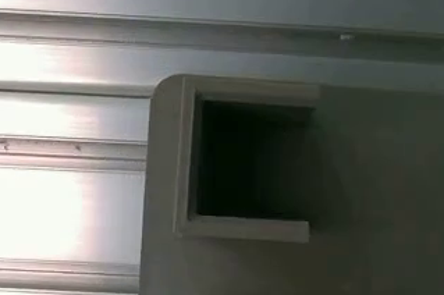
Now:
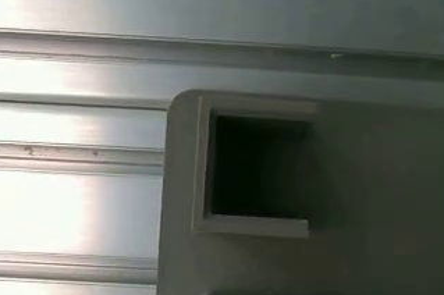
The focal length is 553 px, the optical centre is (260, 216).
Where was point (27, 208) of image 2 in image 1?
[0, 208]
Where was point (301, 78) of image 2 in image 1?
[305, 64]
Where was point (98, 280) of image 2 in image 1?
[79, 289]
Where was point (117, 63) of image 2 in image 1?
[100, 46]
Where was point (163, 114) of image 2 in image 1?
[147, 102]
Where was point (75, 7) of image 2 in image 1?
out of view
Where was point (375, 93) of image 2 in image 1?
[387, 81]
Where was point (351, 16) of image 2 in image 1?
out of view
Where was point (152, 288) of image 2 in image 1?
out of view
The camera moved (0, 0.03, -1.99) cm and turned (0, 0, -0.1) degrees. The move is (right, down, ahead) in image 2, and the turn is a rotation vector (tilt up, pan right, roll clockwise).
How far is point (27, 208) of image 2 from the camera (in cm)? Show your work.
Match in image 1: (0, 208)
Lens distortion: small
Corrected for the turn = (0, 208) rotated by (0, 0, 0.1) degrees = (0, 208)
Parallax in x = 0 - 27 = -27 px
Pixels from centre = 0 - 260 = -260 px
Depth = (focal length * move right - pixels from centre * move ahead) / parallax = (553 * 0 - (-260) * (-1.99)) / (-27) = (0 - 517.4) / (-27) = -517.4 / (-27) = 19.2 cm
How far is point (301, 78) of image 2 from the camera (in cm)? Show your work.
Match in image 1: (305, 64)
Lens distortion: small
Corrected for the turn = (305, 64) rotated by (0, 0, 0.1) degrees = (305, 64)
Parallax in y = 64 - 78 = -14 px
Pixels from centre = 64 - 216 = -152 px
Depth = (focal length * move down - pixels from centre * move ahead) / parallax = (553 * 0.03 - (-152) * (-1.99)) / (-14) = (16.59 - 302.48) / (-14) = -285.89 / (-14) = 20.4 cm
